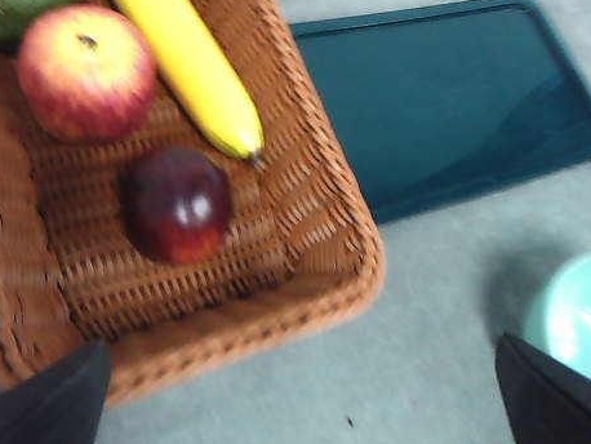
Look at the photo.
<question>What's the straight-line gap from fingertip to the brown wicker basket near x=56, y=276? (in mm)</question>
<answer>231 millimetres</answer>
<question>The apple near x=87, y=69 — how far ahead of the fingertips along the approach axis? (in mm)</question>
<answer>195 millimetres</answer>
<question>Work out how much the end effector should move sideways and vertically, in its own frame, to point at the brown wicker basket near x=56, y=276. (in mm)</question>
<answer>Left by 133 millimetres, down by 70 millimetres</answer>
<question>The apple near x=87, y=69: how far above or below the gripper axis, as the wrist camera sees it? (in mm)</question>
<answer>Up by 35 millimetres</answer>
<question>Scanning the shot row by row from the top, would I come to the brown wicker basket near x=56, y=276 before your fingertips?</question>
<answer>Yes</answer>
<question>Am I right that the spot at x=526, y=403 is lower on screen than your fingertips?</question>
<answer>Yes</answer>
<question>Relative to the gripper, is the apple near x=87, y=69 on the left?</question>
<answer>Yes</answer>
